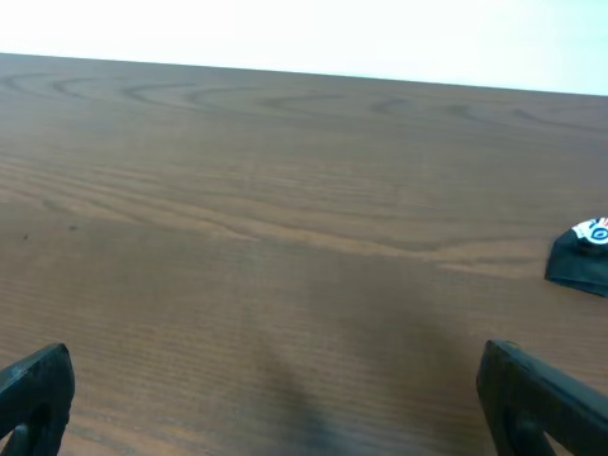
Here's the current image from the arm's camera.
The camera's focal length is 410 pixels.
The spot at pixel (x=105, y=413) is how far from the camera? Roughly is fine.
Approx. 226 millimetres.
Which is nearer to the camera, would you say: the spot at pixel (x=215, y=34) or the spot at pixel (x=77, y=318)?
The spot at pixel (x=77, y=318).
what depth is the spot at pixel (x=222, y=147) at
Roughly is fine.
Approx. 439 millimetres.
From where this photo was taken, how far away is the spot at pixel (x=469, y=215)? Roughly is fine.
Approx. 367 millimetres.
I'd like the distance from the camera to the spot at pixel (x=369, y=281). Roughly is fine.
Approx. 308 millimetres.
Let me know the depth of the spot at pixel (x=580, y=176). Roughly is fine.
Approx. 416 millimetres.
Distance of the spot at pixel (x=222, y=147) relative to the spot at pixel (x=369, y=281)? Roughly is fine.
Approx. 228 millimetres.
